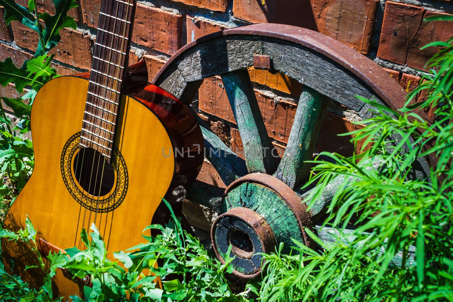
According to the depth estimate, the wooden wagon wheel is 40.2 inches from the camera.
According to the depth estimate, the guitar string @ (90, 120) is 40.3 inches from the camera.
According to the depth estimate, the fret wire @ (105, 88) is 39.2 inches from the camera.
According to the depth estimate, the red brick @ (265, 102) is 44.9 inches from the camera.
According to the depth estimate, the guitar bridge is 43.4 inches from the camera.
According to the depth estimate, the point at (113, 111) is 38.9 inches from the camera.
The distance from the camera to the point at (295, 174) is 38.3 inches.
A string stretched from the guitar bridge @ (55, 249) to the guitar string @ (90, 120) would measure 11.2 inches.
